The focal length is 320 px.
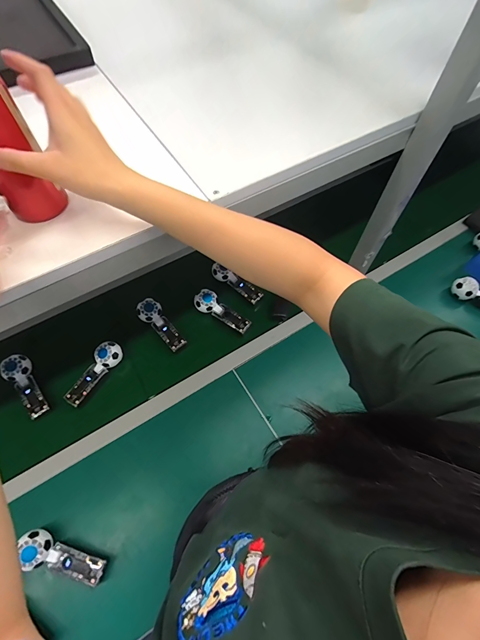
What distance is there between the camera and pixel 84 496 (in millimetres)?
697

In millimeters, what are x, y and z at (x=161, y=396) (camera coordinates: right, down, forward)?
(-202, 195, 822)

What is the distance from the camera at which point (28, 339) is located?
0.823 m

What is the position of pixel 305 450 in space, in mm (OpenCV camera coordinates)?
(62, 123, 303)

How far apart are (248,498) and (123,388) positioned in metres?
0.592

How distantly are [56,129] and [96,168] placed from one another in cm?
4.5

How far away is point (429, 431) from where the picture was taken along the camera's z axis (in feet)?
0.743

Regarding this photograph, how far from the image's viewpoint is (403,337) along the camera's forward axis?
0.278 m

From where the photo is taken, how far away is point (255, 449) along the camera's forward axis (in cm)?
75.8

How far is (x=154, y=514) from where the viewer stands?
69.4cm

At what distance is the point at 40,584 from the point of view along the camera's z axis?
623mm

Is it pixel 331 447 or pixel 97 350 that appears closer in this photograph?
pixel 331 447

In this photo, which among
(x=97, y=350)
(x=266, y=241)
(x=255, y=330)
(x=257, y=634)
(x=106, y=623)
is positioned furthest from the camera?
(x=255, y=330)

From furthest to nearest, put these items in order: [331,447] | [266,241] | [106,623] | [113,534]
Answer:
[113,534] > [106,623] > [266,241] > [331,447]

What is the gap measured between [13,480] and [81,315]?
0.399 meters

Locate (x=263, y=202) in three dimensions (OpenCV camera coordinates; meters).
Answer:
(0.060, -0.301, 0.824)

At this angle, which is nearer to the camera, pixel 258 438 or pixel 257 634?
pixel 257 634

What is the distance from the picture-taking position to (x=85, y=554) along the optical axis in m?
0.633

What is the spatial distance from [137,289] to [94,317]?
5.38 inches

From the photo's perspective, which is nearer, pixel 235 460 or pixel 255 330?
pixel 235 460

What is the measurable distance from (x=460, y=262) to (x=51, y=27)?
115.9 centimetres

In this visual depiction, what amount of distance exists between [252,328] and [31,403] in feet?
1.893

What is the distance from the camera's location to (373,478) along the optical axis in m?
0.215
